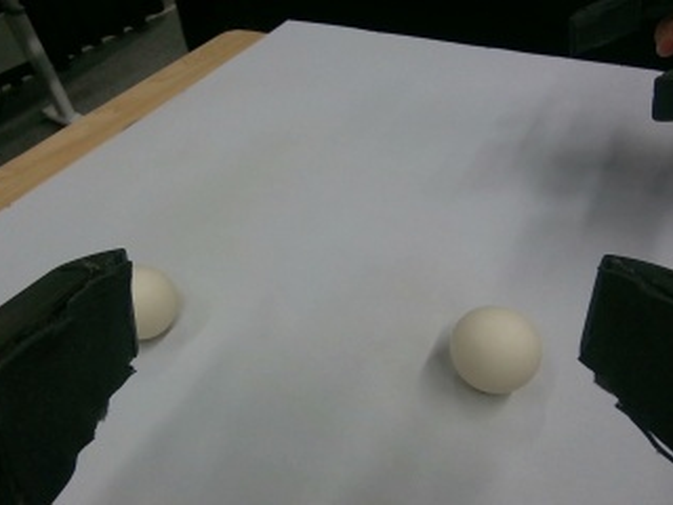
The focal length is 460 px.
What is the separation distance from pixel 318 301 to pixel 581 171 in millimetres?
221

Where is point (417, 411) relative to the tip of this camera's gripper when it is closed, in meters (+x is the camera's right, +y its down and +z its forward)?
(0.034, 0.067, 0.104)

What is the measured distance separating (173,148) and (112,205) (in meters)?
0.079

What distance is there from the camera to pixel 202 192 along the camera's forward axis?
34.2 cm

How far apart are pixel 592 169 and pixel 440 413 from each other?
0.230m

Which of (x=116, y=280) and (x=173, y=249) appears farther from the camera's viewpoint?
(x=173, y=249)

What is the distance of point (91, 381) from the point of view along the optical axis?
7.2 cm

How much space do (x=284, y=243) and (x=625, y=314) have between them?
0.237 m

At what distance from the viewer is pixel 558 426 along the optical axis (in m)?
0.211

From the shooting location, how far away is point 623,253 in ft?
0.929

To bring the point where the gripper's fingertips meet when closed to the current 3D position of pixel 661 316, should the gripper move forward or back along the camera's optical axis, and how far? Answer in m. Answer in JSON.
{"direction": "back", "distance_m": 0.042}

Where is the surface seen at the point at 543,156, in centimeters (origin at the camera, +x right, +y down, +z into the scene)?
(15.7, -7.3, 35.4)

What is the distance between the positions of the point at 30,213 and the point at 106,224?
6.8 centimetres

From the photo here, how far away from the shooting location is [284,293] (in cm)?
27.1

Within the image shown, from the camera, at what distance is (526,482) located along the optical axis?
0.195 metres

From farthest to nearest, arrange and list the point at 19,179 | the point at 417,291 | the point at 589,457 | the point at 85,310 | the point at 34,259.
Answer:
the point at 19,179
the point at 34,259
the point at 417,291
the point at 589,457
the point at 85,310

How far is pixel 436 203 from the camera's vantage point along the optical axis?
32.2 cm

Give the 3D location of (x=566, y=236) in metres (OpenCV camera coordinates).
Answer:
(0.145, -0.010, 0.295)

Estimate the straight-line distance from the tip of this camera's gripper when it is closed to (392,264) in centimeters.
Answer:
17.3

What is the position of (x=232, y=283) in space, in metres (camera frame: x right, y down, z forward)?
(-0.064, 0.019, 0.277)

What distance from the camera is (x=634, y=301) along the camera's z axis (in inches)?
3.01

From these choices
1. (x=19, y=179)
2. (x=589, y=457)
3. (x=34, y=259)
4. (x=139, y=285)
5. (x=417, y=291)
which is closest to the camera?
(x=589, y=457)

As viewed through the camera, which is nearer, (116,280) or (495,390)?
(116,280)

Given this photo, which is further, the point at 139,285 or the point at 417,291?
the point at 417,291

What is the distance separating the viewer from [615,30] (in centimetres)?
28.1

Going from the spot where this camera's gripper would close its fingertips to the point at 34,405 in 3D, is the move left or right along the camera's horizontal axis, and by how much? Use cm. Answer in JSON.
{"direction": "left", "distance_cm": 4.5}
